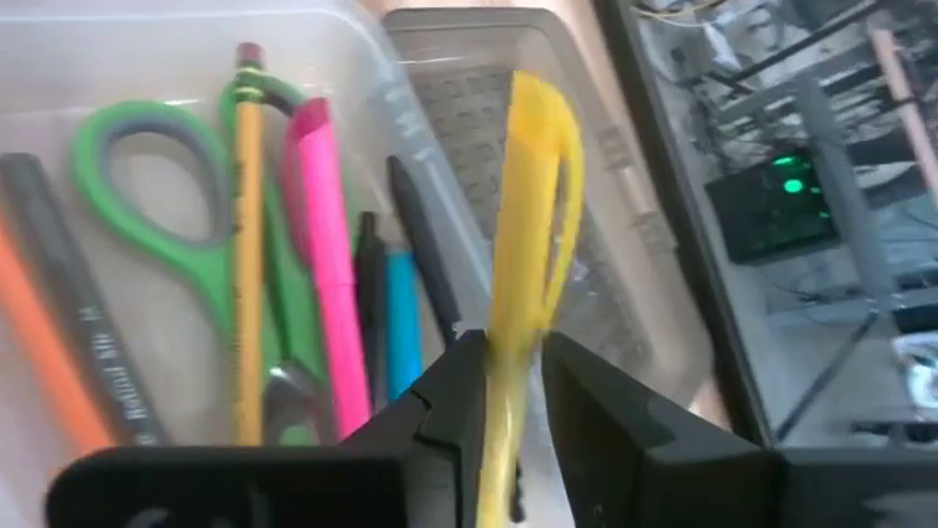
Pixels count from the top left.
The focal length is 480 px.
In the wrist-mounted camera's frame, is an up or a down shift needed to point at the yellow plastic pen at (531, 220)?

Up

